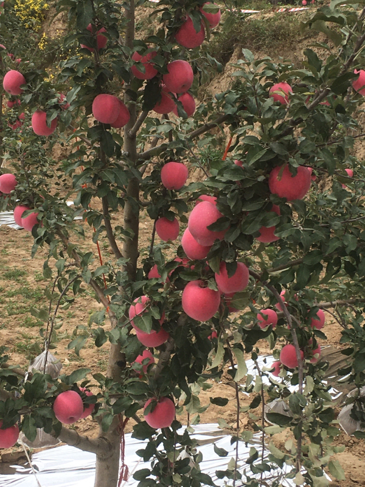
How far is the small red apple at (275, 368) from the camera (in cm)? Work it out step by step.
Edges: (278, 360), (273, 375)
Real size ~ 6.2 cm
Apparent size = sqrt((278 - 273)**2 + (375 - 360)**2) = 16 px
Focal length ~ 450 px
Depth = focal length * real size / apparent size = 450 * 6.2 / 16 = 174.4 cm
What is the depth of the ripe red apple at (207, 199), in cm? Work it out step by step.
Edges: (196, 202), (216, 203)
Real size ~ 4.2 cm
Apparent size = sqrt((216 - 196)**2 + (203 - 202)**2) = 20 px
Depth = focal length * real size / apparent size = 450 * 4.2 / 20 = 94.5 cm
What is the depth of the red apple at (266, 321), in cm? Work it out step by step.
Edges: (256, 318), (277, 318)
Real size ~ 6.5 cm
Apparent size = 277 - 256 = 21 px
Depth = focal length * real size / apparent size = 450 * 6.5 / 21 = 139.3 cm
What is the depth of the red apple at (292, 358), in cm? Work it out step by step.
Edges: (283, 346), (303, 358)
Real size ~ 7.6 cm
Apparent size = sqrt((303 - 283)**2 + (358 - 346)**2) = 23 px
Depth = focal length * real size / apparent size = 450 * 7.6 / 23 = 148.7 cm
